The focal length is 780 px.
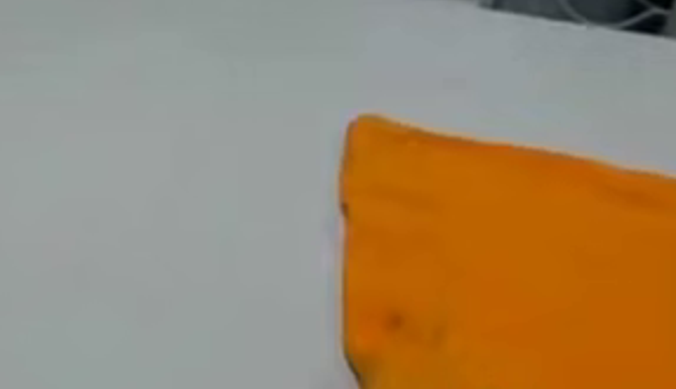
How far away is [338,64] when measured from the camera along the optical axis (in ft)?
1.78

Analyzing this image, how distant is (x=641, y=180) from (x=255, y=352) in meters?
0.27

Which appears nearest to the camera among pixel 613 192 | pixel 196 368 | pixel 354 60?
pixel 196 368

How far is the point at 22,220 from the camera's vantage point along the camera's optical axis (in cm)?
35.7

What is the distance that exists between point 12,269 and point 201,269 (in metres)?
0.08

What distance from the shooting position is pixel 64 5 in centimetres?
55.2

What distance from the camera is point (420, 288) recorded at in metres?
0.35

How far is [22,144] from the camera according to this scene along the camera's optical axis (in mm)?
407

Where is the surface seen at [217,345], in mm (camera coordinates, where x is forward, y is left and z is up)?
(308, 48, -61)

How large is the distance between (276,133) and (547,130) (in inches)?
7.07

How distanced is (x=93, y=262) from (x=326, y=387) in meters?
0.12

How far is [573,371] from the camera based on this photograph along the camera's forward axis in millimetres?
321

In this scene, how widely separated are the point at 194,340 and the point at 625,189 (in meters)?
0.27

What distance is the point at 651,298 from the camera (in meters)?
0.37

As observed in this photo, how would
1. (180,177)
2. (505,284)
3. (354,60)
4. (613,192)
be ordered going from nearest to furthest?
(505,284)
(180,177)
(613,192)
(354,60)

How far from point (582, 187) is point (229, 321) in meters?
0.23

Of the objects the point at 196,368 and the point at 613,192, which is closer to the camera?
the point at 196,368

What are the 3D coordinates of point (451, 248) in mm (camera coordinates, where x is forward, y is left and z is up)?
(380, -56, -27)

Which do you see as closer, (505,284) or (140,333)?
(140,333)

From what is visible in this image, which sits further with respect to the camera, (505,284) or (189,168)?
(189,168)

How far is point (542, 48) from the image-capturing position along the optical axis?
628 millimetres

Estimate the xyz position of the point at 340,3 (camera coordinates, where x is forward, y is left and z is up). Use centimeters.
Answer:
(63.5, -0.3, 14.9)

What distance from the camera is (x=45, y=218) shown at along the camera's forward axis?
0.36 m
